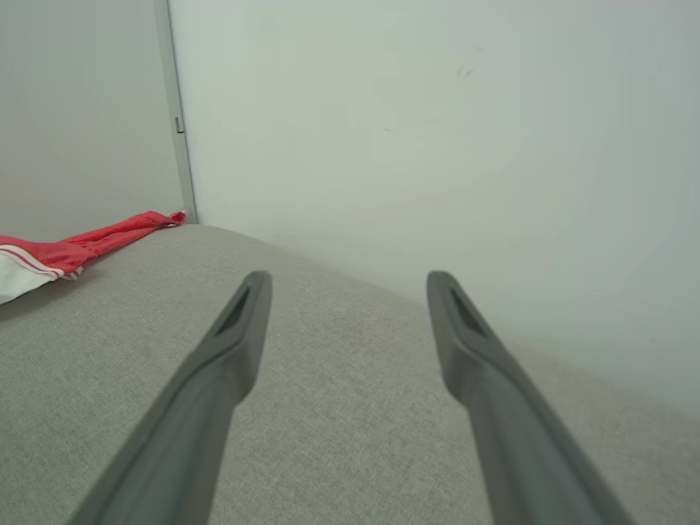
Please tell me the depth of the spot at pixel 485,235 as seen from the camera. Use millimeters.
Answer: 586 mm
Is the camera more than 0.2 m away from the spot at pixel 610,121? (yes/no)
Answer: yes
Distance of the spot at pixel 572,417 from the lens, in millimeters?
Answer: 322 mm
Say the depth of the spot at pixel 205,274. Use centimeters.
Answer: 48.8 cm
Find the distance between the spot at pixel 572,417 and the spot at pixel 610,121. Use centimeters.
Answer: 34.3 cm
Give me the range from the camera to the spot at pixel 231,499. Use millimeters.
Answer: 238 mm
